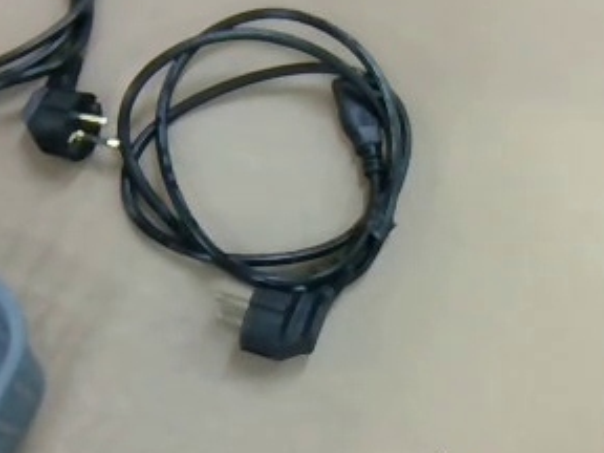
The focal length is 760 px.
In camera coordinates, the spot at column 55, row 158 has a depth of 40 centimetres.
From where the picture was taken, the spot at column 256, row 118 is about 43 centimetres away.
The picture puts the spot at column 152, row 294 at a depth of 39 centimetres.
